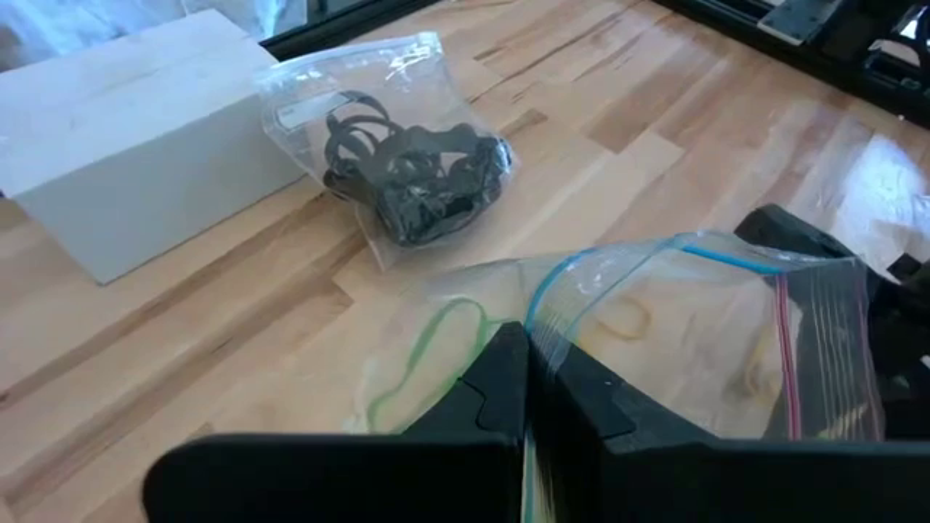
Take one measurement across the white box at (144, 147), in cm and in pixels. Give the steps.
Real size ~ 12.9 cm
Opposite edges: (112, 43), (174, 244)
Size in the image = sqrt((174 - 112)**2 + (244 - 43)**2) = 210 px
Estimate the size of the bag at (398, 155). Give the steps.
Real size ~ 14.7 cm
Opposite edges: (328, 49), (451, 235)
Size in the image = sqrt((451 - 328)**2 + (235 - 49)**2) = 223 px
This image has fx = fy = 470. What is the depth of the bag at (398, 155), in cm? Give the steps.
Depth = focal length * real size / size in the image = 470 * 14.7 / 223 = 31.0 cm
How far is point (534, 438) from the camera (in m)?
0.09
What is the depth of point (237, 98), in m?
0.27
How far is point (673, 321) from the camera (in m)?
0.31
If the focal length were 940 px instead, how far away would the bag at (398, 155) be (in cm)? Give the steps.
Depth = focal length * real size / size in the image = 940 * 14.7 / 223 = 62.0 cm
